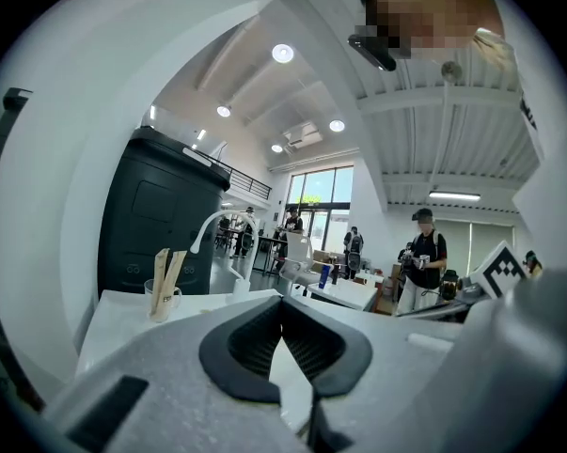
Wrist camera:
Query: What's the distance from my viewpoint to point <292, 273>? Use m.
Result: The distance from the camera to point <292, 273> is 1.44 m.
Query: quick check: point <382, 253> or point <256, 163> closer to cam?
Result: In the depth comparison of point <382, 253> and point <256, 163>, the closer one is point <382, 253>.
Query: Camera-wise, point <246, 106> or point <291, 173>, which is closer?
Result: For point <246, 106> versus point <291, 173>, closer to the camera is point <246, 106>.
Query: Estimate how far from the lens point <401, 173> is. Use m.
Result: The distance between the lens and point <401, 173> is 2.39 m.
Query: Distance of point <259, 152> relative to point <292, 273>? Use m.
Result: As the crow flies, point <292, 273> to point <259, 152> is 6.60 m.
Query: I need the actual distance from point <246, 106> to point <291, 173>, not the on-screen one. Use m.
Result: Measured point to point, point <246, 106> and point <291, 173> are 3.66 m apart.
